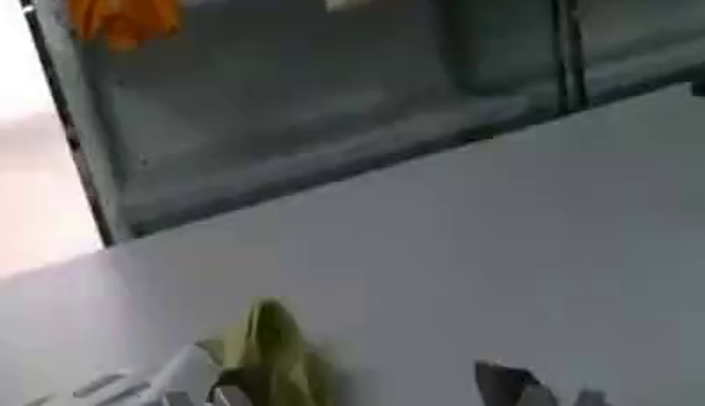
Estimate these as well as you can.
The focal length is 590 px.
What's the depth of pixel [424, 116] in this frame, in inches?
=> 53.0 inches.
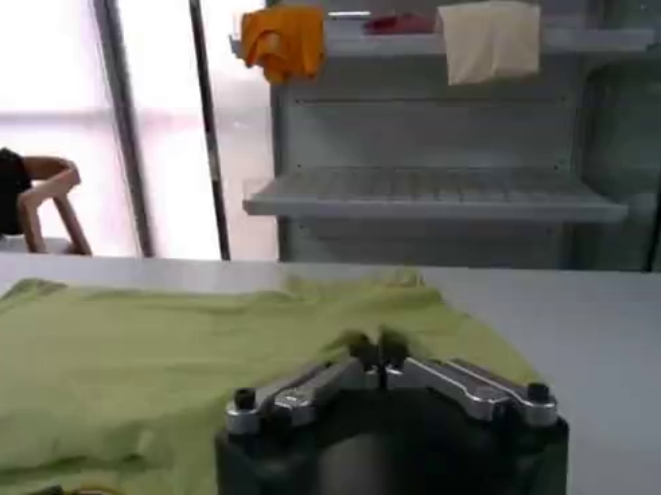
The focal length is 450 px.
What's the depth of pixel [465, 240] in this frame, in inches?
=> 55.1 inches.
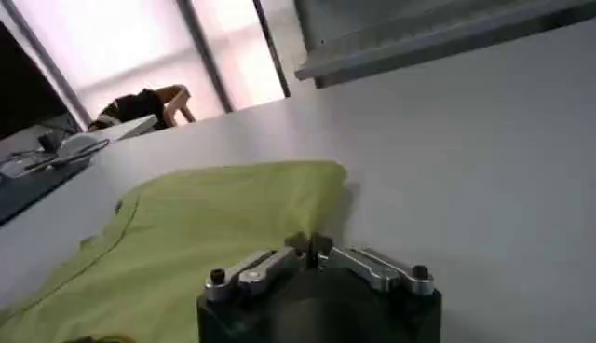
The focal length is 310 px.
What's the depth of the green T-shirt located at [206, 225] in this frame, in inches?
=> 11.7 inches.
